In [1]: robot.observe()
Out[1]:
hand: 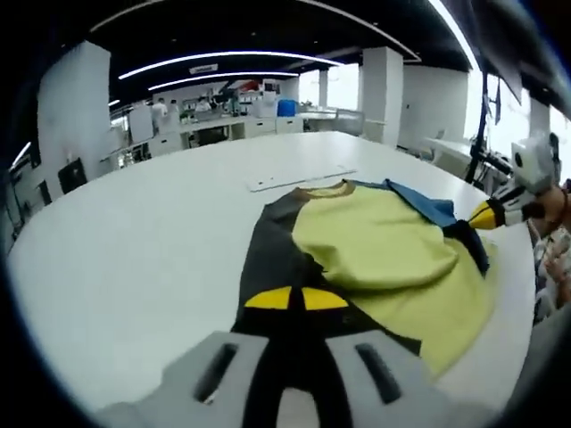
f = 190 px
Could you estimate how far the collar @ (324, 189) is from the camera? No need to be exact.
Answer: roughly 38 cm
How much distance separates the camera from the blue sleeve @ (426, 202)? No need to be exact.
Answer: roughly 32 cm
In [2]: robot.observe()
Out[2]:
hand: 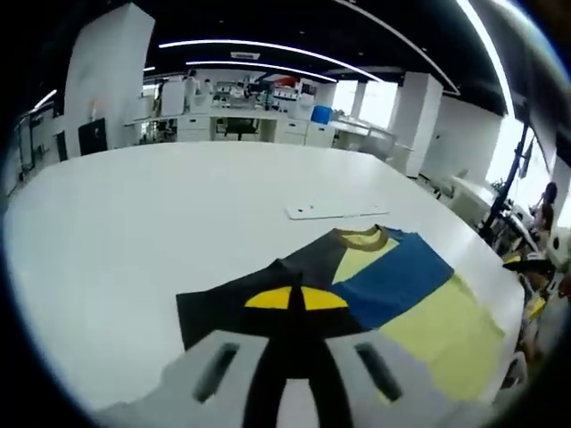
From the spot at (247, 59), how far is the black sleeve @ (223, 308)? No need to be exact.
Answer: roughly 704 cm
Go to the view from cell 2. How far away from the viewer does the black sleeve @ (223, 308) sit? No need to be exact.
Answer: roughly 20 cm
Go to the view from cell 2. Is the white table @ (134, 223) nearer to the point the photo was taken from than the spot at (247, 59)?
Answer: yep
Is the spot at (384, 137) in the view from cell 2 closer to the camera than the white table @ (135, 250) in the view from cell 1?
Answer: nope
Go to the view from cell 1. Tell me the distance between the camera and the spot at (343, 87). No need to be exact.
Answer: roughly 516 cm
